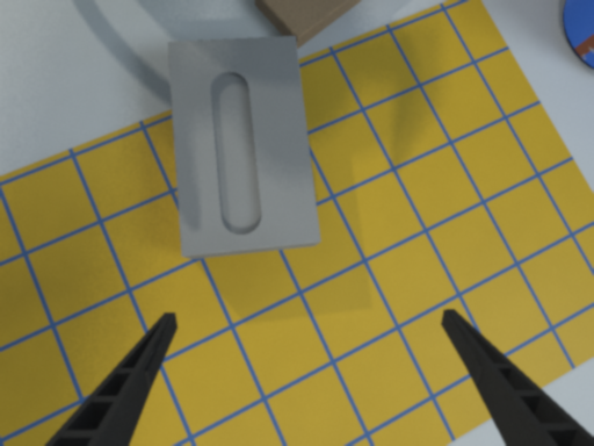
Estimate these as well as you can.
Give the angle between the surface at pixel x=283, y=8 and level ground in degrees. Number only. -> 0
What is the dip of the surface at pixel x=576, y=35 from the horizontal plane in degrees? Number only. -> 90
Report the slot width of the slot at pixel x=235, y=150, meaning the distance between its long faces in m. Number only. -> 0.020
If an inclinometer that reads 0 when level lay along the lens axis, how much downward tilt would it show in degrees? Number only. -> 80
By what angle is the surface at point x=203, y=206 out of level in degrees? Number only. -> 0
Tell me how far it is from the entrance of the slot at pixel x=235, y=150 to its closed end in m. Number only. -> 0.004
